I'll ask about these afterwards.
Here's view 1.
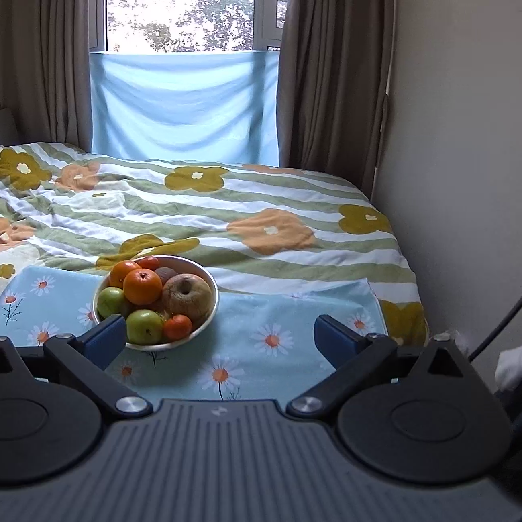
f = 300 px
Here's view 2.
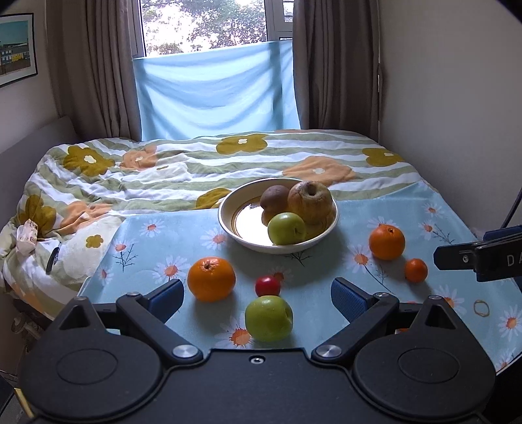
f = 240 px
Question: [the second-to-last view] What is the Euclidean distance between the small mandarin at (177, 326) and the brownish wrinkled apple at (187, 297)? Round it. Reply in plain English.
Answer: That's roughly 5 cm.

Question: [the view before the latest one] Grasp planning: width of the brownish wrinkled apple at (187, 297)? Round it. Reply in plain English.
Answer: Around 7 cm across.

